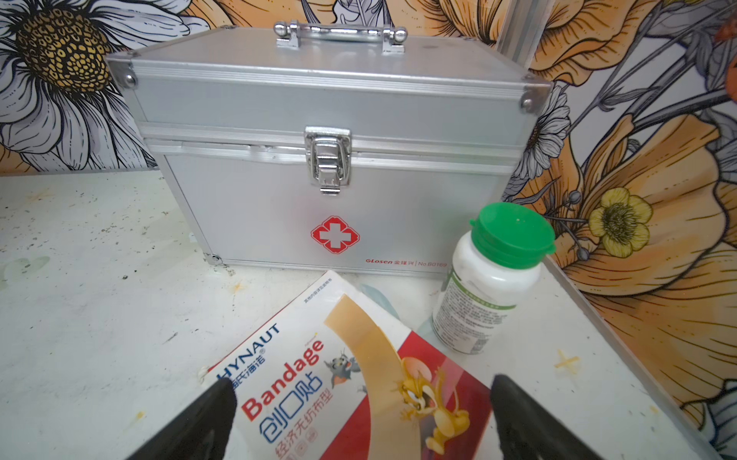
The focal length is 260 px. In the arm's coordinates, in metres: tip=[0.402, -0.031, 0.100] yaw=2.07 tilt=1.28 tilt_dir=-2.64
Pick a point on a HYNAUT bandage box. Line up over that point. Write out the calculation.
HYNAUT bandage box: pixel (339, 378)
Going straight down, the gripper lands at: (361, 427)
Error right in the picture ~ -0.013 m
Error up in the picture ~ 0.022 m
Picture right, in the arm's axes = (cos(yaw), sin(yaw)) = (cos(2.07), sin(2.07)) = (-0.479, 0.878)
Picture up, in the arm's axes = (-sin(yaw), cos(yaw)) = (-0.878, -0.479)
Move = error right * picture right + error up * picture up = -0.013 * (-0.479, 0.878) + 0.022 * (-0.878, -0.479) = (-0.013, -0.022) m
Target = tip + move = (0.402, -0.031) + (-0.013, -0.022) = (0.389, -0.053) m
Length of the move = sqrt((-0.013)**2 + (-0.022)**2) = 0.026 m
Already lined up (within 0.02 m)? 0.026 >= 0.02, so no
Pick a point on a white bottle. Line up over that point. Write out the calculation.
White bottle: pixel (486, 287)
Going straight down, the gripper lands at: (361, 427)
Error right in the picture ~ 0.072 m
Error up in the picture ~ 0.059 m
Picture right, in the arm's axes = (cos(yaw), sin(yaw)) = (cos(2.07), sin(2.07)) = (-0.479, 0.878)
Picture up, in the arm's axes = (-sin(yaw), cos(yaw)) = (-0.878, -0.479)
Move = error right * picture right + error up * picture up = 0.072 * (-0.479, 0.878) + 0.059 * (-0.878, -0.479) = (-0.086, 0.035) m
Target = tip + move = (0.402, -0.031) + (-0.086, 0.035) = (0.316, 0.004) m
Length of the move = sqrt((-0.086)**2 + 0.035**2) = 0.093 m
Already lined up (within 0.02 m)? 0.093 >= 0.02, so no
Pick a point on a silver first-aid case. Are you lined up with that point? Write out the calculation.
Silver first-aid case: pixel (331, 159)
Going straight down, the gripper lands at: (361, 427)
Error right in the picture ~ -0.023 m
Error up in the picture ~ 0.122 m
Picture right, in the arm's axes = (cos(yaw), sin(yaw)) = (cos(2.07), sin(2.07)) = (-0.479, 0.878)
Picture up, in the arm's axes = (-sin(yaw), cos(yaw)) = (-0.878, -0.479)
Move = error right * picture right + error up * picture up = -0.023 * (-0.479, 0.878) + 0.122 * (-0.878, -0.479) = (-0.096, -0.079) m
Target = tip + move = (0.402, -0.031) + (-0.096, -0.079) = (0.306, -0.110) m
Length of the move = sqrt((-0.096)**2 + (-0.079)**2) = 0.124 m
Lined up (within 0.02 m)? 0.124 >= 0.02, so no
